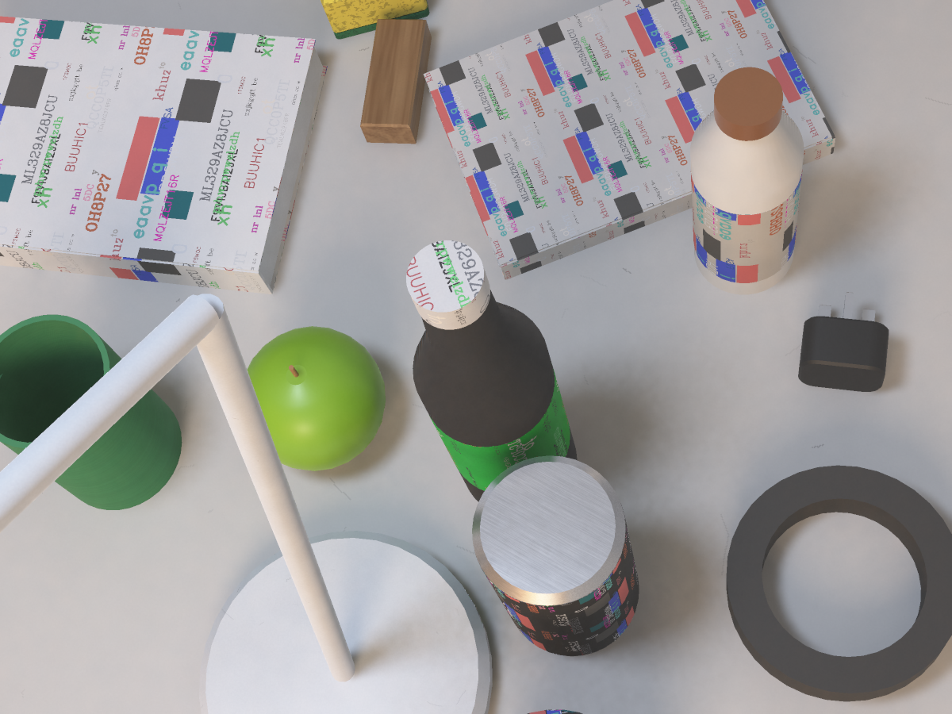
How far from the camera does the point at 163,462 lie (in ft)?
2.64

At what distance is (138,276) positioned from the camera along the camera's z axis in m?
0.86

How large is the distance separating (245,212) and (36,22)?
0.19m

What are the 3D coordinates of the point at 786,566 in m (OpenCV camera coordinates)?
(0.153, 0.103, 0.753)

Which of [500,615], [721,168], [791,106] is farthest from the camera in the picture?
[791,106]

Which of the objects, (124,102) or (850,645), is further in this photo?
(124,102)

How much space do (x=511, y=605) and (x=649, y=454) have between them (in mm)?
146

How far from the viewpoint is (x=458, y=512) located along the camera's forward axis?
78.8 cm

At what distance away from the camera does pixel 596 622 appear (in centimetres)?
69.2

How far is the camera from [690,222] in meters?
0.83

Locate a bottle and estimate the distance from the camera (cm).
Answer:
[746,184], 70.2 cm

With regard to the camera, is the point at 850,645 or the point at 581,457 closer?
the point at 850,645

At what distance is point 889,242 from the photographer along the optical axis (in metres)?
0.81

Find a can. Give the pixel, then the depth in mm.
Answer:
[558,554], 647 mm

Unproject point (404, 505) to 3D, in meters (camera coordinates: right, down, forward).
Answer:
(-0.037, 0.077, 0.793)

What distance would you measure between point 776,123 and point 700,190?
0.06 metres

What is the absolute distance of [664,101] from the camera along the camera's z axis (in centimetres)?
83.8

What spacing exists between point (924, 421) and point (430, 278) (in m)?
0.31

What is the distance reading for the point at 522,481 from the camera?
66.1cm
